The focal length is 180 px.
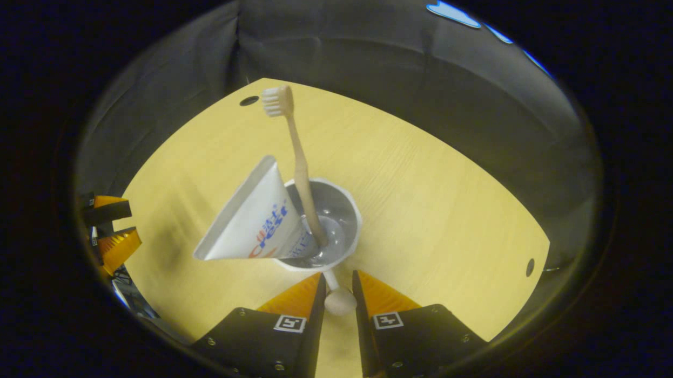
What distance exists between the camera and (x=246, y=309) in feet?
0.217

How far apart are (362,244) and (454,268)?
0.497 feet

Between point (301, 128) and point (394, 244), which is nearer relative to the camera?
point (394, 244)

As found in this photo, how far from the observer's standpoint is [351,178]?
0.271 metres

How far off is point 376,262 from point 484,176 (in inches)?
12.05

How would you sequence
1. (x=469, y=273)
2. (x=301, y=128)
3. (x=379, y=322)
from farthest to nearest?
(x=301, y=128) > (x=469, y=273) > (x=379, y=322)

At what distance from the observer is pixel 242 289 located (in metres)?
0.181

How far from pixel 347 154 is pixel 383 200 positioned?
0.362 ft

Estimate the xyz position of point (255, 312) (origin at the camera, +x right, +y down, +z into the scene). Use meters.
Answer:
(-0.046, 0.078, 0.065)

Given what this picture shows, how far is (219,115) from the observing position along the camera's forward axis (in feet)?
1.265

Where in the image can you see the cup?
(346, 232)

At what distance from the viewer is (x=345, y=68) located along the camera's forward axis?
0.340m

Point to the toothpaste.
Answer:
[251, 224]

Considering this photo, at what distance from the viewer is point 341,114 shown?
35.7 cm

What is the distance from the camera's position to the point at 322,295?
0.106m

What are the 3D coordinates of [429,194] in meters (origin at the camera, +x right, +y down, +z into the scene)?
(0.150, 0.010, 0.254)

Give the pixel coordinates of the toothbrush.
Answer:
(297,157)

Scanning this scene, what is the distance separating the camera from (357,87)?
14.69 inches

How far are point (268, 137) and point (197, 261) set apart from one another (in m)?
0.298

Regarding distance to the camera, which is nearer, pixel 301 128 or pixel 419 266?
pixel 419 266
